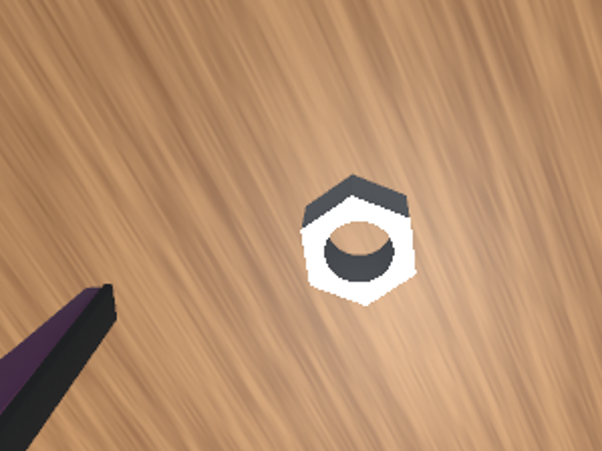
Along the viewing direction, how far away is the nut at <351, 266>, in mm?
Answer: 167
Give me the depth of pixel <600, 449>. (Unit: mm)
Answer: 196
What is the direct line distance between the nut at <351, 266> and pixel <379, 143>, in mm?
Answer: 32
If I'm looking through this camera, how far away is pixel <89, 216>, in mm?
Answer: 174
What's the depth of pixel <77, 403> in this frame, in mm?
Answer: 202
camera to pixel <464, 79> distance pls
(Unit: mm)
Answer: 149
